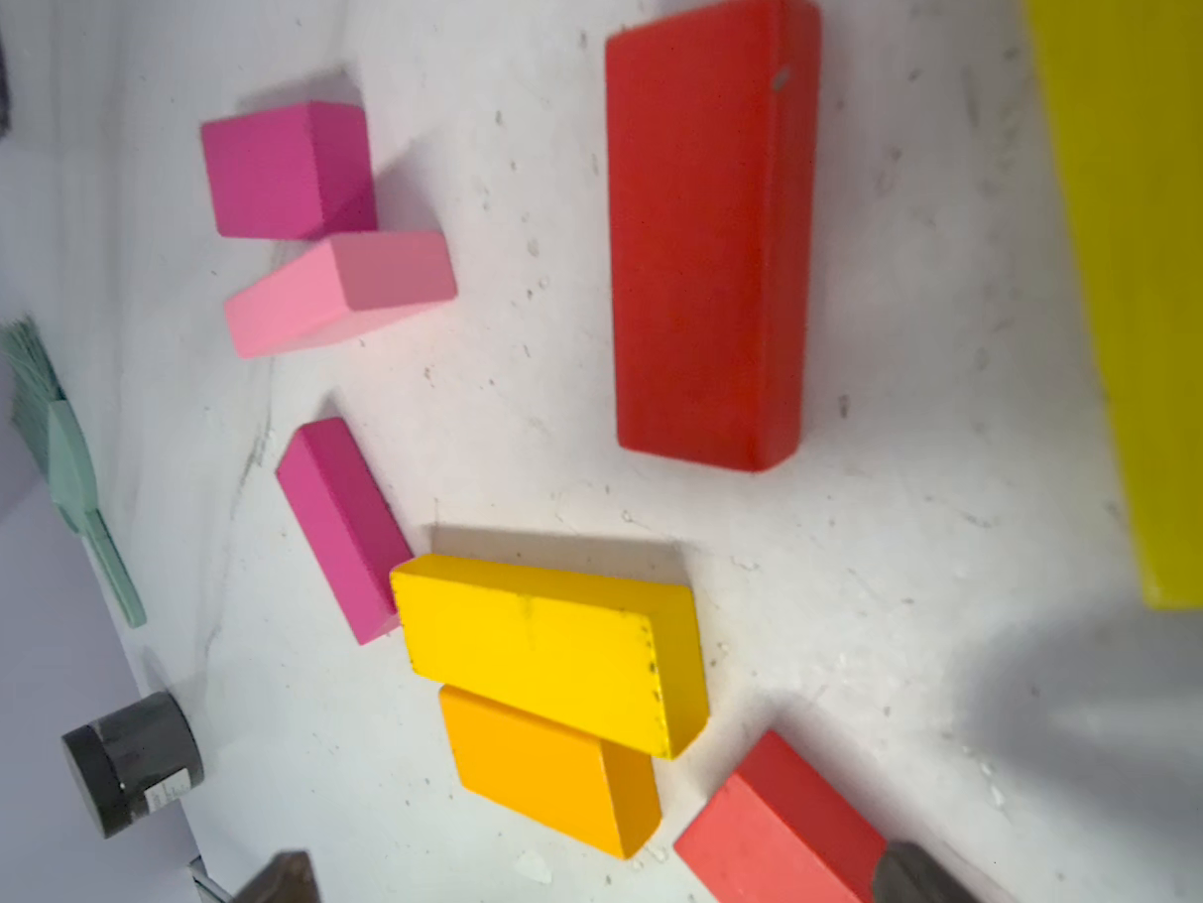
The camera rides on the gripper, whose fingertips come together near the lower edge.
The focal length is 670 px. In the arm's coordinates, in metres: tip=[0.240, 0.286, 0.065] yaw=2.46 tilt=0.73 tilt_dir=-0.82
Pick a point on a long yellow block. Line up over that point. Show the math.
Long yellow block: at (573, 646)
Going straight down, the gripper lands at: (771, 704)
Error right in the image ≈ -0.038 m
Error up in the image ≈ 0.004 m
Image right, in the arm's axes = (cos(yaw), sin(yaw)) = (cos(2.46), sin(2.46)) = (-0.777, 0.630)
Image up, in the arm's axes = (-sin(yaw), cos(yaw)) = (-0.630, -0.777)
Move = error right · image right + error up · image up = -0.038 · (-0.777, 0.630) + 0.004 · (-0.630, -0.777) = (0.027, -0.027) m
Target = tip + move = (0.240, 0.286) + (0.027, -0.027) = (0.267, 0.259) m
Length of the move = √(0.027² + (-0.027)²) = 0.038 m
Lined up already (within 0.02 m)? 0.038 ≥ 0.02, so no
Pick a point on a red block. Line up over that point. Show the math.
Red block: at (712, 75)
Going straight down, the gripper lands at: (771, 704)
Error right in the image ≈ -0.011 m
Error up in the image ≈ 0.099 m
Image right, in the arm's axes = (cos(yaw), sin(yaw)) = (cos(2.46), sin(2.46)) = (-0.777, 0.630)
Image up, in the arm's axes = (-sin(yaw), cos(yaw)) = (-0.630, -0.777)
Move = error right · image right + error up · image up = -0.011 · (-0.777, 0.630) + 0.099 · (-0.630, -0.777) = (-0.054, -0.084) m
Target = tip + move = (0.240, 0.286) + (-0.054, -0.084) = (0.186, 0.202) m
Length of the move = √((-0.054)² + (-0.084)²) = 0.100 m
Lined up already (within 0.02 m)? 0.100 ≥ 0.02, so no
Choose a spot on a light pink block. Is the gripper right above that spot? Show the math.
Light pink block: at (361, 282)
Going straight down, the gripper lands at: (771, 704)
Error right in the image ≈ -0.087 m
Error up in the image ≈ 0.071 m
Image right, in the arm's axes = (cos(yaw), sin(yaw)) = (cos(2.46), sin(2.46)) = (-0.777, 0.630)
Image up, in the arm's axes = (-sin(yaw), cos(yaw)) = (-0.630, -0.777)
Move = error right · image right + error up · image up = -0.087 · (-0.777, 0.630) + 0.071 · (-0.630, -0.777) = (0.023, -0.110) m
Target = tip + move = (0.240, 0.286) + (0.023, -0.110) = (0.263, 0.176) m
Length of the move = √(0.023² + (-0.110)²) = 0.112 m
Lined up (within 0.02 m)? 0.112 ≥ 0.02, so no
